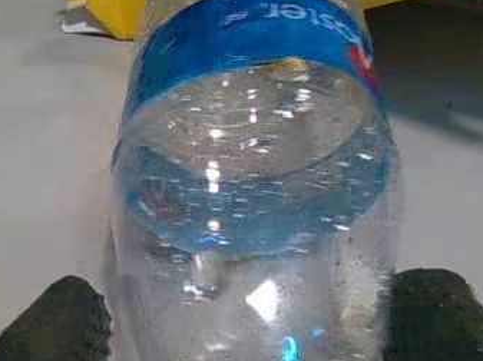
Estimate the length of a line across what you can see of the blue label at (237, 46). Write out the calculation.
True size ≈ 4.2 cm
Edge pixels: (139, 56), (365, 35)
Size in pixels = √((365 - 139)² + (56 - 35)²) = 227 px
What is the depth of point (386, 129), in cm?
9.8
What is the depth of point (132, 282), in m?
0.09
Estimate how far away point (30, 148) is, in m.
0.17
